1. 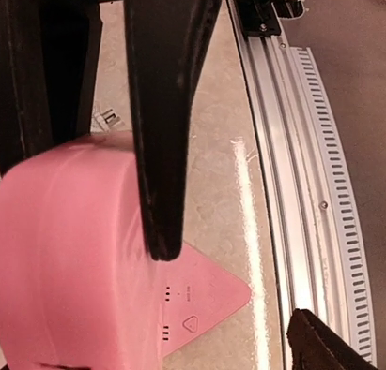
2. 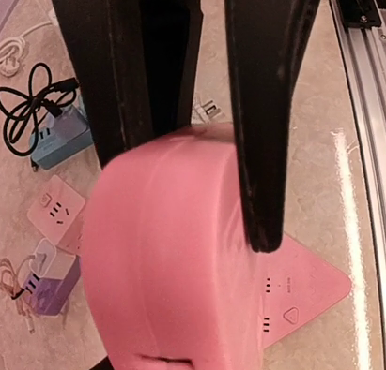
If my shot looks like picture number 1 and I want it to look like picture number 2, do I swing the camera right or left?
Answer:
left
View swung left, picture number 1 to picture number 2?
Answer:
yes
